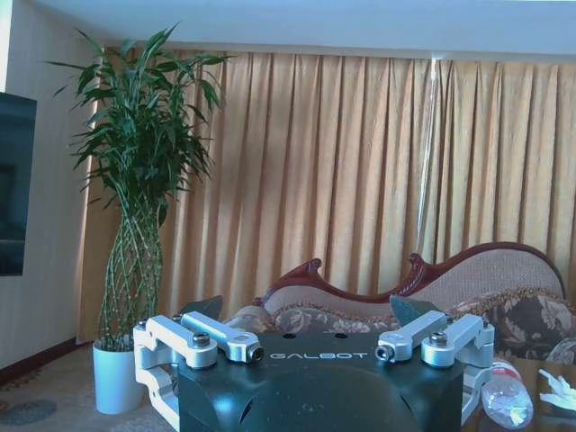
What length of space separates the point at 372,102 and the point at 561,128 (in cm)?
133.9

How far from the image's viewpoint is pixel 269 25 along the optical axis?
216.0cm

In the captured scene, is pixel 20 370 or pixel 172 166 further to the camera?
pixel 20 370

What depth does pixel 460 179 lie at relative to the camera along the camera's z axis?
99.74 inches

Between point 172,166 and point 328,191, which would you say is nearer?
point 172,166

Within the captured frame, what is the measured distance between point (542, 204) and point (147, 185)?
262.0 centimetres

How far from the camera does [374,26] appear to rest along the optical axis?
6.830 feet

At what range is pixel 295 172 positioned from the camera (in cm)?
262.7

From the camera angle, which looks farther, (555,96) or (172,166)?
(555,96)

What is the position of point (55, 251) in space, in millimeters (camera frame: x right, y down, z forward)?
(-1637, 213, 2460)

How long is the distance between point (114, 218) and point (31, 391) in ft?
4.02

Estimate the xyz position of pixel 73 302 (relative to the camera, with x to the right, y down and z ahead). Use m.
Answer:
(-1.643, 0.622, 2.676)

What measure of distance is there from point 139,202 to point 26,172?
59.2 cm

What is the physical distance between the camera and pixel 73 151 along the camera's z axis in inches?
98.22

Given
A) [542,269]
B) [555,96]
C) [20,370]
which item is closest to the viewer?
[542,269]

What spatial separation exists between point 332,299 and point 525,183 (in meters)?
1.69

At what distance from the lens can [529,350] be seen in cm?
161.9

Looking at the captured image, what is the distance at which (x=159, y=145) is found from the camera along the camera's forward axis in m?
1.94

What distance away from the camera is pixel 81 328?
2.72m

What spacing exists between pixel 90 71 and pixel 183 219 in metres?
1.12

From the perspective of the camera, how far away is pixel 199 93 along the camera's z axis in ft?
8.79

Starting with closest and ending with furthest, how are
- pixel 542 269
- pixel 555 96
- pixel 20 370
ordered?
1. pixel 542 269
2. pixel 20 370
3. pixel 555 96

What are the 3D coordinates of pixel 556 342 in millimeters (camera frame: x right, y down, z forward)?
(1223, 555, 1608)
